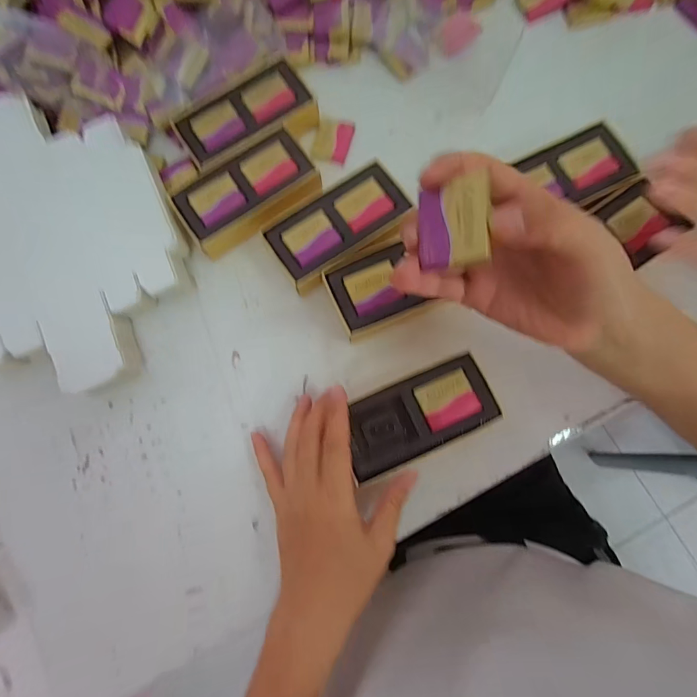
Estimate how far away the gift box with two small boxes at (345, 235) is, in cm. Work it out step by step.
Opposite edges: (282, 264), (400, 188)
True size: about 11.6 cm
Size in pixels = sqrt((400 - 282)^2 + (264 - 188)^2) = 140 px
Focal length: about 380 px
Depth = focal length * true size / size in pixels = 380 * 11.6 / 140 = 31.5 cm
